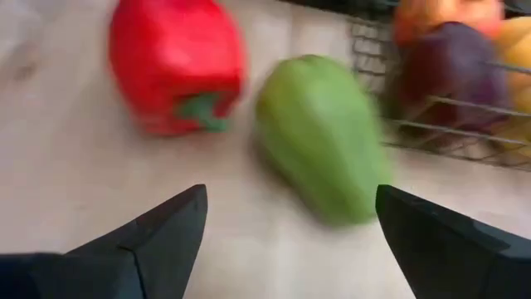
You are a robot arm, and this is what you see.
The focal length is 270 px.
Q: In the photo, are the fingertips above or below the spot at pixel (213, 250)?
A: above
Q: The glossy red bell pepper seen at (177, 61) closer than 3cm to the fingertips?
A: nope
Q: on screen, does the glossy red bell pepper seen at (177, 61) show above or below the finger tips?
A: above
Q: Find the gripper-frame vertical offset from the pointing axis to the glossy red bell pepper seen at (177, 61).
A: 5.1cm up
